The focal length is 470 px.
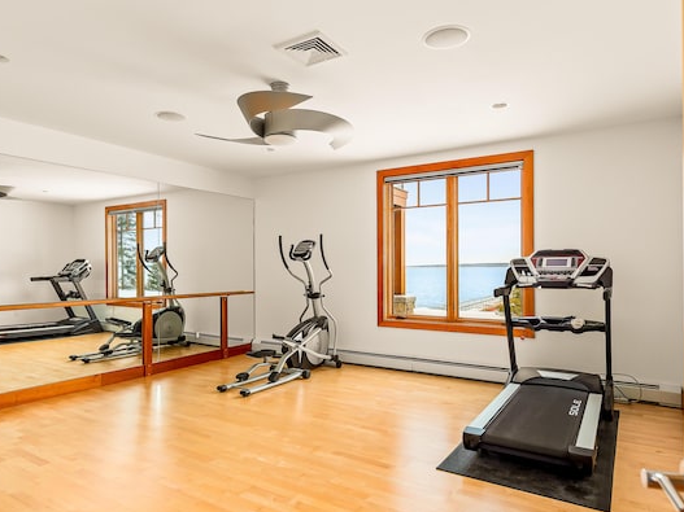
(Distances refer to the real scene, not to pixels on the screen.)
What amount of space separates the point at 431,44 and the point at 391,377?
3619mm

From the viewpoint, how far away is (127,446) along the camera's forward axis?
10.6 feet

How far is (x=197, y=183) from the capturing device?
607cm

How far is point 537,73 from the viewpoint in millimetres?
3279

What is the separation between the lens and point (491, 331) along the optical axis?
507 cm

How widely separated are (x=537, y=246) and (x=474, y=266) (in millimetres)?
756

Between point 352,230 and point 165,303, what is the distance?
8.24 feet

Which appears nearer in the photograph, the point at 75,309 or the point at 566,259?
the point at 566,259

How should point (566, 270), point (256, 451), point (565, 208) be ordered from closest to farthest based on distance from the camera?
point (256, 451) < point (566, 270) < point (565, 208)

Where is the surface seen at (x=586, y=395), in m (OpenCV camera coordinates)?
(1.93, 1.11, 3.73)

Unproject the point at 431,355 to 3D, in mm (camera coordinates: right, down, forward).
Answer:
(1041, 1163, 5438)

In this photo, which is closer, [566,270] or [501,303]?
[566,270]

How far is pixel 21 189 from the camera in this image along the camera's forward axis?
429 cm

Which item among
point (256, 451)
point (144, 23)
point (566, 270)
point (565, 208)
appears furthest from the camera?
point (565, 208)

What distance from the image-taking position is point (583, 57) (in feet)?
9.99

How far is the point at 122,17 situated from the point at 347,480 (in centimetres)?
291

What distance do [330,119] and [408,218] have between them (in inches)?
112

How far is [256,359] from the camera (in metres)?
6.34

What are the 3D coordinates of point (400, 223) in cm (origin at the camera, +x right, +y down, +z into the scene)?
(75, -42, 600)

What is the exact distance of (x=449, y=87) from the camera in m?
3.51

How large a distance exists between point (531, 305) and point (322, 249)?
2527 millimetres

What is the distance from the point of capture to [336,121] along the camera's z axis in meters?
3.30

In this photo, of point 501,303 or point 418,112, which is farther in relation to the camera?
point 501,303
